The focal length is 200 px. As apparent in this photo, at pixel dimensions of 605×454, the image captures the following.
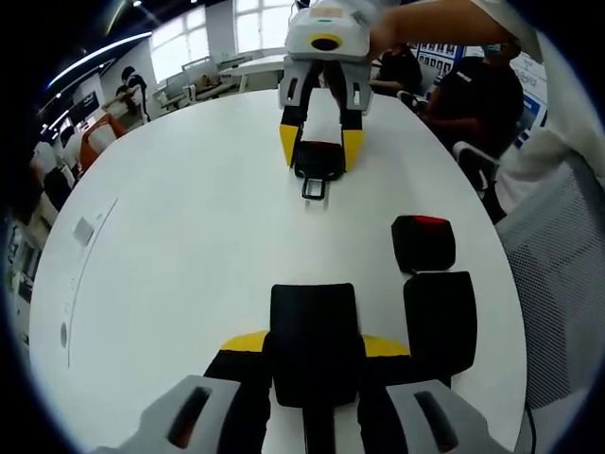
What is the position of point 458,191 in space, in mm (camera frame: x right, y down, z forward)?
(201, -67, 214)

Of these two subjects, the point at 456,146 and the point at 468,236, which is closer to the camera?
the point at 468,236

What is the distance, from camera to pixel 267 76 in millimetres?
1701

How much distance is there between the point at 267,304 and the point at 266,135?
250 millimetres

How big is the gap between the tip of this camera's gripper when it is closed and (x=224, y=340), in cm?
6.7

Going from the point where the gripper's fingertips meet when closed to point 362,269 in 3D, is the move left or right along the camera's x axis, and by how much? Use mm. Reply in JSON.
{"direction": "right", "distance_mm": 38}

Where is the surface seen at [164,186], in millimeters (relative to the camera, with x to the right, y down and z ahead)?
(-204, -75, 216)

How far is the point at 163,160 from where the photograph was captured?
25.9cm

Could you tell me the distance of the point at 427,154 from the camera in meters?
0.260

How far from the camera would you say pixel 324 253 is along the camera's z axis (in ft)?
0.532

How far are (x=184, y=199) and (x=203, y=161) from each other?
77mm

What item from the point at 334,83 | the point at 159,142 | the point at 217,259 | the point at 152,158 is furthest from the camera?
the point at 159,142

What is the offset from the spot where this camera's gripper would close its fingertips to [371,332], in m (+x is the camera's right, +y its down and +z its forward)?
(0.039, 0.006, 0.011)

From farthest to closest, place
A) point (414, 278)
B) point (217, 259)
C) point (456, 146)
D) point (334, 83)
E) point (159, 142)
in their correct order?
point (456, 146) > point (159, 142) > point (334, 83) > point (217, 259) > point (414, 278)

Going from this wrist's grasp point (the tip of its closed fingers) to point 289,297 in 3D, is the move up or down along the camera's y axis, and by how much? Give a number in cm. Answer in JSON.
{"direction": "up", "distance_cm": 2.7}

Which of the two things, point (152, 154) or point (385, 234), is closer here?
point (385, 234)

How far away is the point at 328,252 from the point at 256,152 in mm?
175

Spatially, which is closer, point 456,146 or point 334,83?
point 334,83

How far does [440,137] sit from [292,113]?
29.11 inches

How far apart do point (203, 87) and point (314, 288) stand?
99.35 inches

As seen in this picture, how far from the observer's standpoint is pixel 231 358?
0.241 feet

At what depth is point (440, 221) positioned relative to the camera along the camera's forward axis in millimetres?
141

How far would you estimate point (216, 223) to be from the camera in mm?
179

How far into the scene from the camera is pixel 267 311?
0.136 m

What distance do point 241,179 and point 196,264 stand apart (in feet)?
0.364

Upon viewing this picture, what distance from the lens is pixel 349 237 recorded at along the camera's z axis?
0.171 m

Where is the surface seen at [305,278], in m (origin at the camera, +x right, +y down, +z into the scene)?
(-0.004, 0.029, 0.150)
